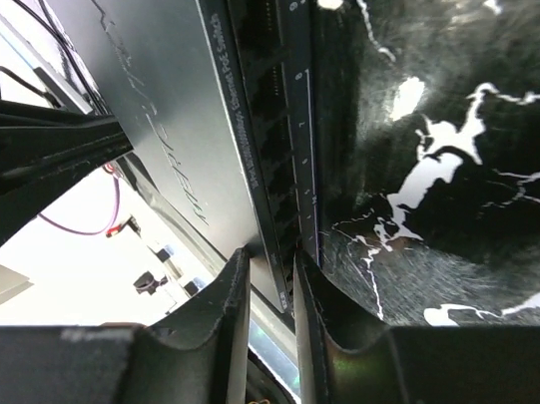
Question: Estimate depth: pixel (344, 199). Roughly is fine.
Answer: 12 centimeters

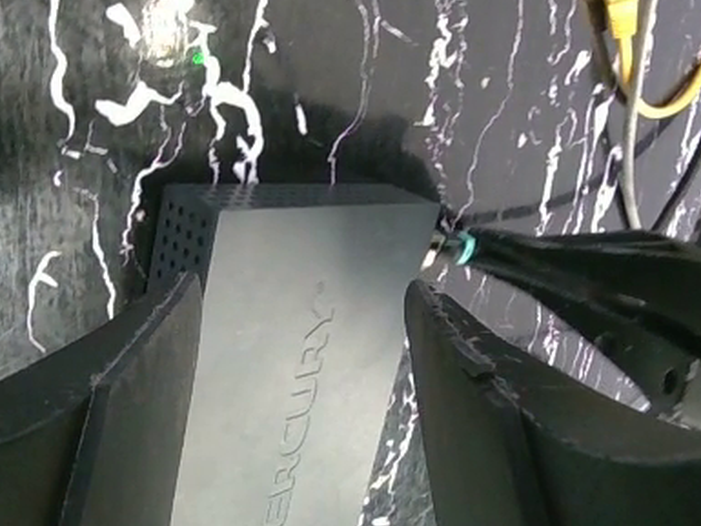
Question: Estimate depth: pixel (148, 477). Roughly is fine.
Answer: 11 centimeters

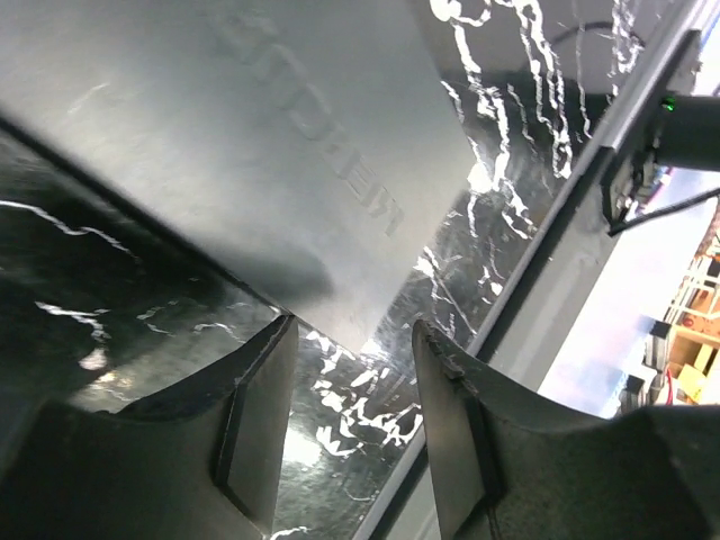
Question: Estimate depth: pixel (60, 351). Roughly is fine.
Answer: 12 centimeters

